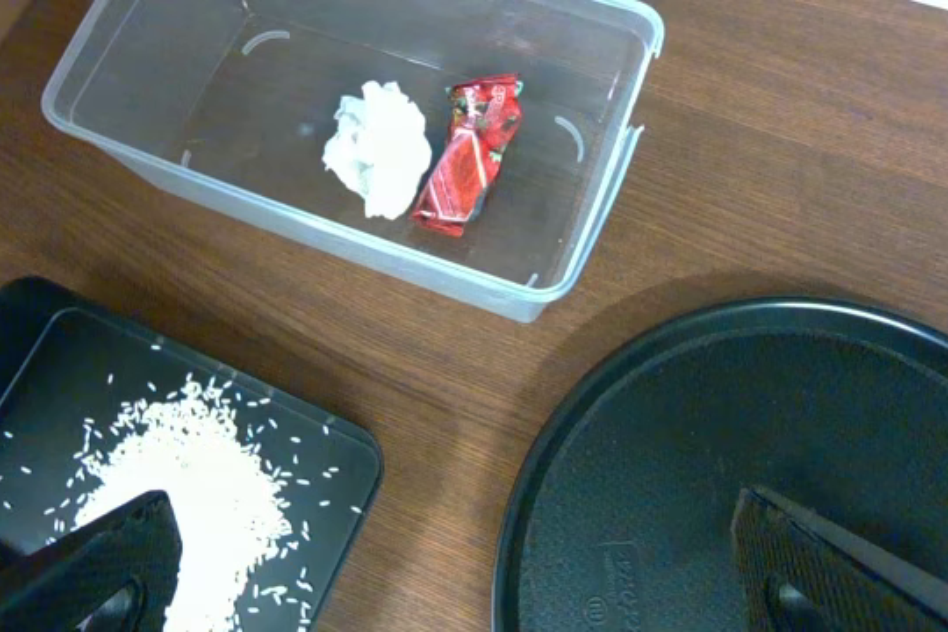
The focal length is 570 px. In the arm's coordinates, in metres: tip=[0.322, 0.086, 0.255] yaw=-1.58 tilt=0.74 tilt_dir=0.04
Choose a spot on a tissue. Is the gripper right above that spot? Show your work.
Tissue: at (378, 148)
Going straight down, the gripper lands at: (476, 493)
Error right in the image ≈ -0.063 m
Error up in the image ≈ 0.213 m
Image right, in the arm's axes = (cos(yaw), sin(yaw)) = (cos(-1.58), sin(-1.58)) = (-0.009, -1.000)
Image up, in the arm's axes = (-sin(yaw), cos(yaw)) = (1.000, -0.009)
Move = error right · image right + error up · image up = -0.063 · (-0.009, -1.000) + 0.213 · (1.000, -0.009) = (0.214, 0.061) m
Goal = tip + move = (0.322, 0.086) + (0.214, 0.061) = (0.536, 0.147) m
Distance to move = √(0.214² + 0.061²) = 0.223 m
Lined up (within 0.02 m)? 0.223 ≥ 0.02, so no
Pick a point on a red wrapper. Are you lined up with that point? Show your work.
Red wrapper: at (483, 97)
Going straight down, the gripper lands at: (476, 493)
Error right in the image ≈ 0.006 m
Error up in the image ≈ 0.259 m
Image right, in the arm's axes = (cos(yaw), sin(yaw)) = (cos(-1.58), sin(-1.58)) = (-0.009, -1.000)
Image up, in the arm's axes = (-sin(yaw), cos(yaw)) = (1.000, -0.009)
Move = error right · image right + error up · image up = 0.006 · (-0.009, -1.000) + 0.259 · (1.000, -0.009) = (0.259, -0.008) m
Goal = tip + move = (0.322, 0.086) + (0.259, -0.008) = (0.581, 0.078) m
Distance to move = √(0.259² + (-0.008)²) = 0.259 m
Lined up (within 0.02 m)? 0.259 ≥ 0.02, so no
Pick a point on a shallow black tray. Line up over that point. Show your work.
Shallow black tray: at (811, 397)
Going straight down, the gripper lands at: (476, 493)
Error right in the image ≈ 0.208 m
Error up in the image ≈ 0.058 m
Image right, in the arm's axes = (cos(yaw), sin(yaw)) = (cos(-1.58), sin(-1.58)) = (-0.009, -1.000)
Image up, in the arm's axes = (-sin(yaw), cos(yaw)) = (1.000, -0.009)
Move = error right · image right + error up · image up = 0.208 · (-0.009, -1.000) + 0.058 · (1.000, -0.009) = (0.056, -0.209) m
Goal = tip + move = (0.322, 0.086) + (0.056, -0.209) = (0.378, -0.123) m
Distance to move = √(0.056² + (-0.209)²) = 0.216 m
Lined up before the move (within 0.02 m)? 0.216 ≥ 0.02, so no
